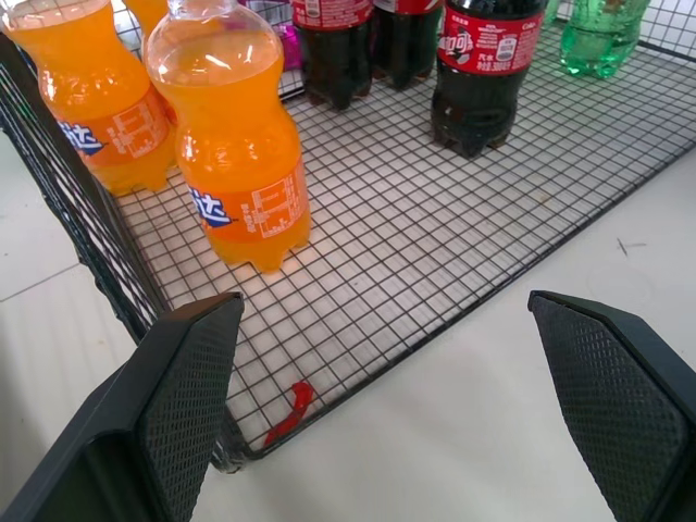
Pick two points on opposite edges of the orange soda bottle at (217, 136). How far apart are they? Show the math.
Real span ≈ 5.6 cm
Edges: (176, 150), (288, 114)
Apparent span = √((288 − 176)² + (150 − 114)²) = 118 px
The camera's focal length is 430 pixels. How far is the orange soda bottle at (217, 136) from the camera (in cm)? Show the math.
Depth = focal length × real span / apparent span = 430 × 5.6 / 118 = 20.4 cm
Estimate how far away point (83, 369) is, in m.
0.226
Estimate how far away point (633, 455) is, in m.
0.068
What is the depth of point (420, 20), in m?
0.334
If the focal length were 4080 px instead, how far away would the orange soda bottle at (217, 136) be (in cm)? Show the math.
Depth = focal length × real span / apparent span = 4080 × 5.6 / 118 = 193.6 cm
